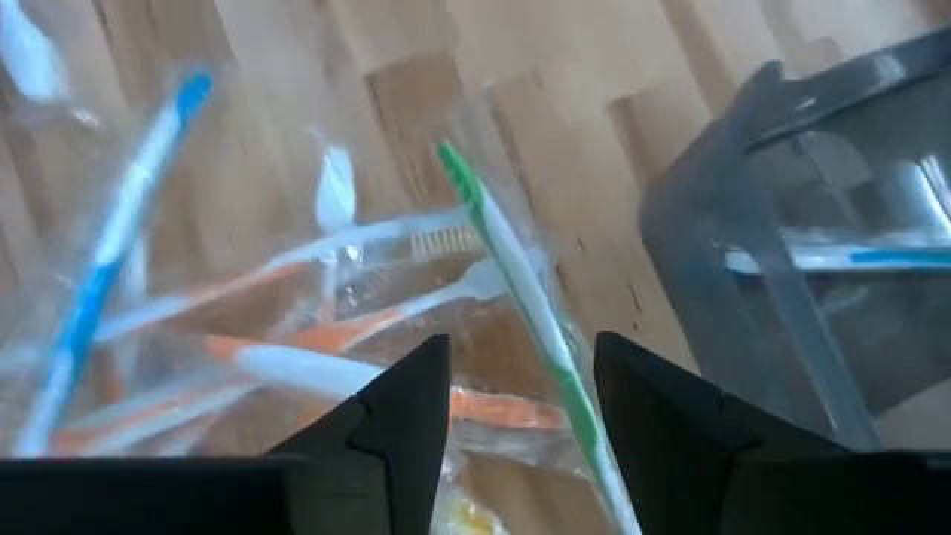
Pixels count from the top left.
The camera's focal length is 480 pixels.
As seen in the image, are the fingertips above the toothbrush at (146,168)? No.
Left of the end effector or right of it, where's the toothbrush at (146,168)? Left.
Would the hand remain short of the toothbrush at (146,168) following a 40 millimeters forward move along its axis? Yes.
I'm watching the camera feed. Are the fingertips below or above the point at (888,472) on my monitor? Above.
